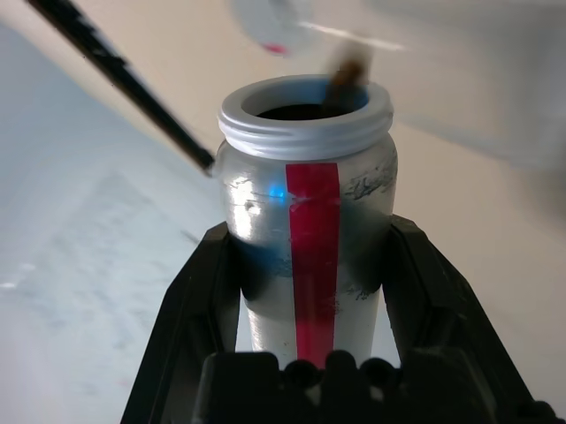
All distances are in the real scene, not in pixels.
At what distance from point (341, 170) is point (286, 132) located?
0.015 metres

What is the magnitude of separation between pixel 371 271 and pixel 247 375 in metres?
0.052

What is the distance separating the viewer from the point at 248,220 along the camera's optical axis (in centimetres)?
8.8

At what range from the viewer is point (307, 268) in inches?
3.54

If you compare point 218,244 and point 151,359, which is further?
point 218,244

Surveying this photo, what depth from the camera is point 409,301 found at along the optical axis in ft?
0.287

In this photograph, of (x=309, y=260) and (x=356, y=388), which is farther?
(x=309, y=260)

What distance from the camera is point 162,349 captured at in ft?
0.234

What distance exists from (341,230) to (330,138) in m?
0.023

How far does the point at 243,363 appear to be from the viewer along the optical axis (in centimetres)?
6.3

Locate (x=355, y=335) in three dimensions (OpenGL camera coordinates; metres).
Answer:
(0.022, -0.038, -0.109)

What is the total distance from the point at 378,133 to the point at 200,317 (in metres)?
0.059

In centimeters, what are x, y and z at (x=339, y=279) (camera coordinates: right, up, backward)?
(1.5, -1.8, -9.3)

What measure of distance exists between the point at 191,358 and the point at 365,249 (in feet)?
0.164

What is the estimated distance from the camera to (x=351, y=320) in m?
0.104

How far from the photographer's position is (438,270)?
0.086 metres

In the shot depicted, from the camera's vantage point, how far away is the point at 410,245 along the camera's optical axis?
9.6cm

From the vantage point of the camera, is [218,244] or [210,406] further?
[218,244]

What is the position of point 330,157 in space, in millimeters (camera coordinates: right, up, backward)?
(10, 13, -78)

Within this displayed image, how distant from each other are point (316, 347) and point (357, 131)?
6.6 cm

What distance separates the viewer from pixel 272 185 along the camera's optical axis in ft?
0.262
